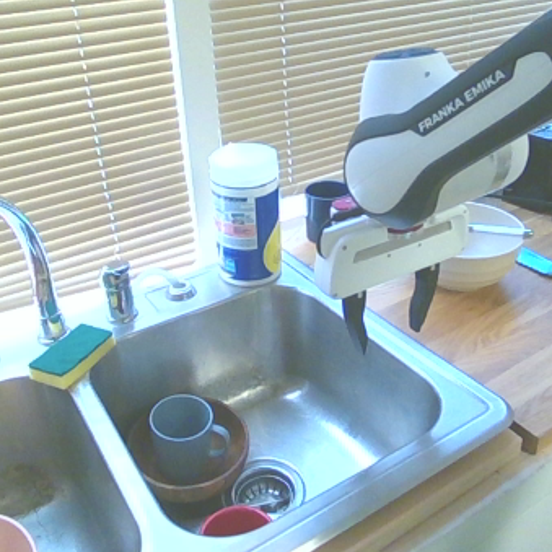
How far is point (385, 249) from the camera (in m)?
0.704
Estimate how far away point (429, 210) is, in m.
0.530
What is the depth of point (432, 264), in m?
0.758
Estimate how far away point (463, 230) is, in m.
0.749
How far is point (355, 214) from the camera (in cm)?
67.8
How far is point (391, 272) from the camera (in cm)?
71.7
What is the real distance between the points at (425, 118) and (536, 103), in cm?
8.7
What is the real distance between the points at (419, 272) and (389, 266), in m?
0.072
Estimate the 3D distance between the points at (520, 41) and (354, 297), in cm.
36.6
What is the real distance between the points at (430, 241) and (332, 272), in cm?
13.5
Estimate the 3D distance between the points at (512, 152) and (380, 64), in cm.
15.0
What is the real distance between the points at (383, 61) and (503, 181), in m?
0.162
